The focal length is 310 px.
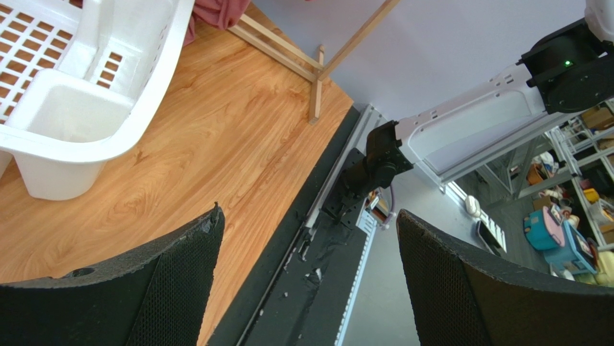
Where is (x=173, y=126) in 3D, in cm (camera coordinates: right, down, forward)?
(-19.9, -7.2, 44.7)

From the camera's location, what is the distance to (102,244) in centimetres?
32.7

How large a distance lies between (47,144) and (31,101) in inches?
3.07

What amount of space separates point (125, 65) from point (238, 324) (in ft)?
1.254

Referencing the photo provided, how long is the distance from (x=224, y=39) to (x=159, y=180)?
344 millimetres

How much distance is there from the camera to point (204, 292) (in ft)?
0.407

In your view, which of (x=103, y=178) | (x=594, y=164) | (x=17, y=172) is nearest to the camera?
(x=17, y=172)

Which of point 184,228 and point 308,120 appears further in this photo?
point 308,120

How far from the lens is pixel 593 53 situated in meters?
0.361

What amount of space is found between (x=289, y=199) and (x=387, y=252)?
223 mm

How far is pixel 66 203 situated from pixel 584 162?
4.444 meters

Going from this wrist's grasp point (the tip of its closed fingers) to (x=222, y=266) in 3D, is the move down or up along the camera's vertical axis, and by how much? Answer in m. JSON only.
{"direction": "down", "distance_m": 0.096}

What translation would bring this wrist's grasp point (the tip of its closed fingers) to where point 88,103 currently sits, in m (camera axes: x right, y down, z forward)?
(-0.215, -0.089, 0.148)

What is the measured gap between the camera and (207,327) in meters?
0.351

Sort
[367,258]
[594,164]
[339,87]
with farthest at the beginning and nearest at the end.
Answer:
[594,164] > [339,87] > [367,258]

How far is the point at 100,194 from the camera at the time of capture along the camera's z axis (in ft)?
1.145

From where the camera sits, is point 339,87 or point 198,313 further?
point 339,87

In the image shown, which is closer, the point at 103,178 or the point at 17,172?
the point at 17,172

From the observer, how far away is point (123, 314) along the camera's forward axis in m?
0.070

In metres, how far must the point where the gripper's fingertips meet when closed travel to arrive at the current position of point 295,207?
0.375

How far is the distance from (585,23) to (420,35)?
1.159 ft

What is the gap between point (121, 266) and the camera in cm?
8.0

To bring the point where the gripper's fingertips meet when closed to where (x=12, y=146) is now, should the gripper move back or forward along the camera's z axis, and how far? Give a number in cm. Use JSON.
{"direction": "forward", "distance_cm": 4.9}

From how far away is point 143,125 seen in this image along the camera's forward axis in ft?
0.853

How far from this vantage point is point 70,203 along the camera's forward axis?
0.327 metres

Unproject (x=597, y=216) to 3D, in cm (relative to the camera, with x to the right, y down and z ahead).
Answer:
(337.3, 47.6, 363.1)

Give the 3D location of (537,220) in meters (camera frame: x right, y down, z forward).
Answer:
(2.477, 0.485, 3.381)
